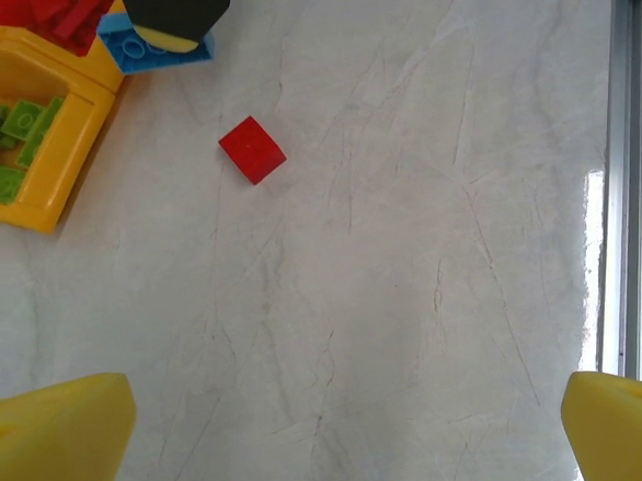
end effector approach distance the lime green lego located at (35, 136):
0.273 m
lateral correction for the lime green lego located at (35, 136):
Left
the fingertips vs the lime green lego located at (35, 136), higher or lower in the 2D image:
Lower
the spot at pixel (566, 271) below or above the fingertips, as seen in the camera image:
Above
